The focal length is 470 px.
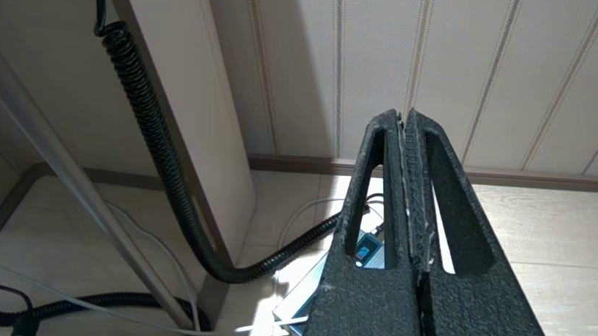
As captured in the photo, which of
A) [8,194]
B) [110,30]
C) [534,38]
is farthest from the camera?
[8,194]

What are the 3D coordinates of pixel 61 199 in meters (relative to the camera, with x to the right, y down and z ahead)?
(-0.445, 0.057, 0.960)

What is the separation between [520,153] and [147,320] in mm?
672

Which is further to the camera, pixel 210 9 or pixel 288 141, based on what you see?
pixel 288 141

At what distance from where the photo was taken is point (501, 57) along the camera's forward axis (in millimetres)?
610

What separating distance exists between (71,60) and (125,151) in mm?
225

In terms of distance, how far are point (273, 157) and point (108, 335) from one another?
0.400 metres

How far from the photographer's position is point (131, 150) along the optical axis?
2.967ft

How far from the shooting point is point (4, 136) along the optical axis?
918mm

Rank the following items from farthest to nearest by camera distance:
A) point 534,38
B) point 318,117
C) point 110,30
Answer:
point 318,117
point 534,38
point 110,30

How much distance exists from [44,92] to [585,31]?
2.669 feet

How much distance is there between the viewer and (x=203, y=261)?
0.682 m

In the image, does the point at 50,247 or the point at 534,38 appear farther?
the point at 50,247

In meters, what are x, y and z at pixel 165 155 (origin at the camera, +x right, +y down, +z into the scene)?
(-0.134, -0.014, 0.502)

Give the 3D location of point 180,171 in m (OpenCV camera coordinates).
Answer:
(-0.126, 0.003, 0.529)

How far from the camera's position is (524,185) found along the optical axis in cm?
84.7

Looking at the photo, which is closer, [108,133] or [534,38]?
[534,38]

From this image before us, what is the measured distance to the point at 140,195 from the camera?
0.955 m

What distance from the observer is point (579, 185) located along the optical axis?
0.809 metres

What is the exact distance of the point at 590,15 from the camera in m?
0.529

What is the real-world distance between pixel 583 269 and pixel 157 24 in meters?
0.769

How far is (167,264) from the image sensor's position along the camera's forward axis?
85.4cm

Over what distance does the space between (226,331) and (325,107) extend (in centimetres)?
39.0
